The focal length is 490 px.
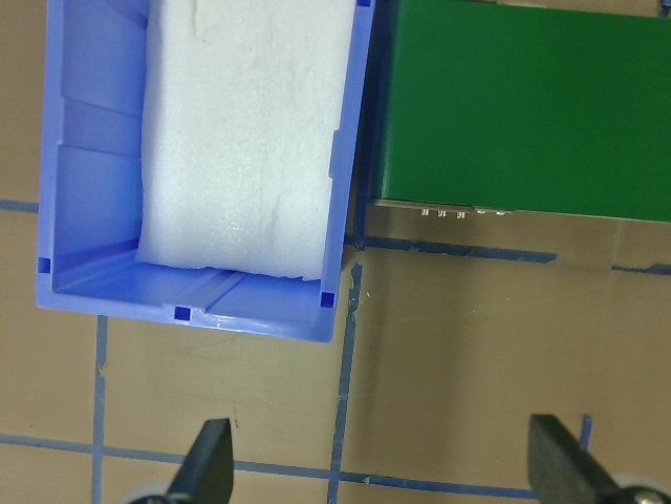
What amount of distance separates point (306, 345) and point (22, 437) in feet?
0.997

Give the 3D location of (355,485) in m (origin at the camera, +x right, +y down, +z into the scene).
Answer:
(0.018, 0.232, 0.487)

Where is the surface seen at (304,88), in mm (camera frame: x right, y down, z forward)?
(-28, -137, 403)

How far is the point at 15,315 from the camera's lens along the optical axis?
469mm

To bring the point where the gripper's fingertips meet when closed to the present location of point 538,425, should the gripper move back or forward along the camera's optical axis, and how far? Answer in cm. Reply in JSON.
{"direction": "back", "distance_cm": 2.3}

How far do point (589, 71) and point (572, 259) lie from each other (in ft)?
0.559

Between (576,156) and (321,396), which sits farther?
(321,396)

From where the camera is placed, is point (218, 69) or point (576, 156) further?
point (218, 69)

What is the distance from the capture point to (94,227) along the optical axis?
1.197 feet

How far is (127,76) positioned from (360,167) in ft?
0.668

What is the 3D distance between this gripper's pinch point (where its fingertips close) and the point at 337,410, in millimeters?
330

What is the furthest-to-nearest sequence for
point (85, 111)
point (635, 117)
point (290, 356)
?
point (290, 356), point (635, 117), point (85, 111)

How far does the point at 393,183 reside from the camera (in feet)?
1.214

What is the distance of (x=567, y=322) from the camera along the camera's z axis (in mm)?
459

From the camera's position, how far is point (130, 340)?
0.470 m

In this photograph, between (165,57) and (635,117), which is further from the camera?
(165,57)

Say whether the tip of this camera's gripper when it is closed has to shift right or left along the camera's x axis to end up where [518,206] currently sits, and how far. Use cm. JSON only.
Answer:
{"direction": "right", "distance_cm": 12.5}

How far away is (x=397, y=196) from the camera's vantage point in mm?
371

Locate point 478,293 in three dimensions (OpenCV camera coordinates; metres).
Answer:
(0.132, 0.037, 0.457)

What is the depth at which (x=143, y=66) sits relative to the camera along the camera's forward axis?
15.94 inches

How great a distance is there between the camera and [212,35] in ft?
1.312

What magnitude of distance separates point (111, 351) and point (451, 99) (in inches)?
15.17

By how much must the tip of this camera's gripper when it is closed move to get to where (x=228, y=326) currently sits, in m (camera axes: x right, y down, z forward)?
(-0.086, -0.010, 0.162)

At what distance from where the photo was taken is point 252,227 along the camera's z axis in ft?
1.376

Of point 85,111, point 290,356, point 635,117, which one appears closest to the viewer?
point 85,111

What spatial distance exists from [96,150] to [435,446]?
400mm

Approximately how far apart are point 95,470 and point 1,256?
0.231 m
